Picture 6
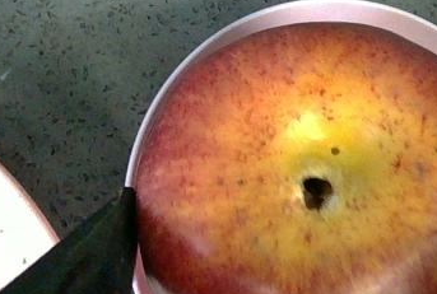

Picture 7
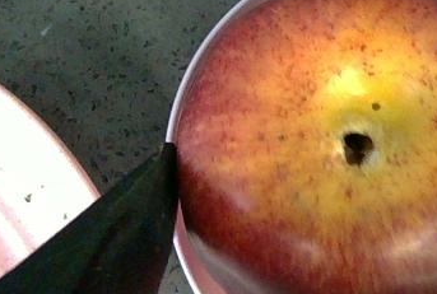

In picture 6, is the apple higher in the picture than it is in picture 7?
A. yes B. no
B.

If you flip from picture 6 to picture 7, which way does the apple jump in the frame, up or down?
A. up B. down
A.

